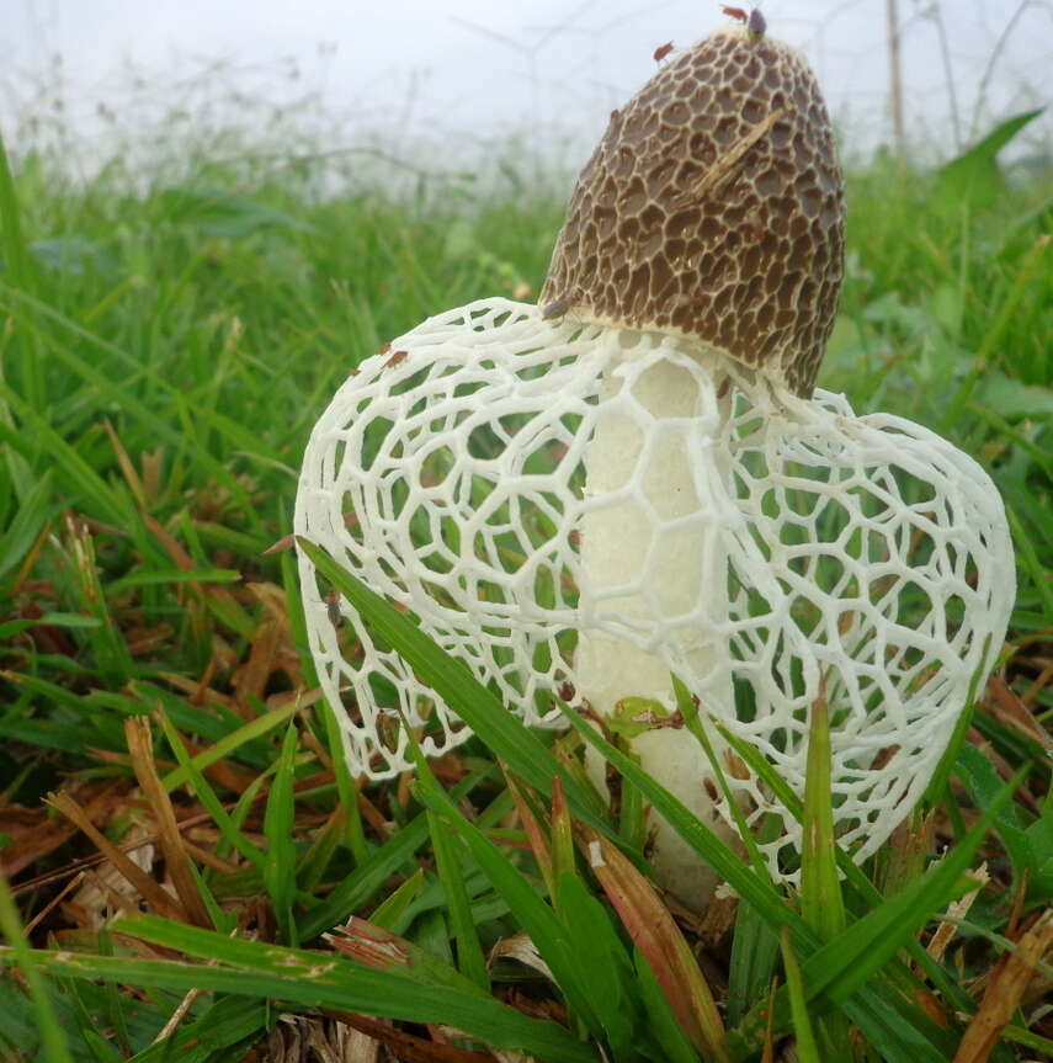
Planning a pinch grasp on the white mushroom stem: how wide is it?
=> Around 3 cm
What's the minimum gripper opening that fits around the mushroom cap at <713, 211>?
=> Around 5 cm
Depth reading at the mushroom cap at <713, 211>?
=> Around 27 cm
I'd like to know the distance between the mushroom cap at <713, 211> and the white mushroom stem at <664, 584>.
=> Around 7 cm
